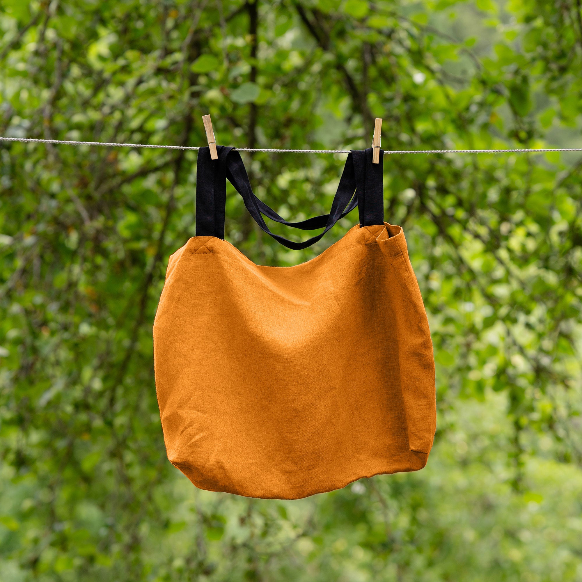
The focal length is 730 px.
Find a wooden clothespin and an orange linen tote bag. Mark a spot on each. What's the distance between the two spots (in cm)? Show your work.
Wooden clothespin: at (376, 140), depth ~ 115.5 cm
Orange linen tote bag: at (293, 349), depth ~ 114.8 cm
Offset in the image plane ~ 35.8 cm
Depth offset = 115.5 - 114.8 = 0.7 cm
Straight-line distance = sqrt(offset in the image plane**2 + depth offset**2) = sqrt(35.8**2 + 0.7**2) = 35.8 cm
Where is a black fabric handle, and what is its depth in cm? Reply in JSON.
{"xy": [238, 177], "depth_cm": 117.6}
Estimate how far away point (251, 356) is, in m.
1.16
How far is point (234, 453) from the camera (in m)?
1.11
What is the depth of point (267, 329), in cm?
116.0
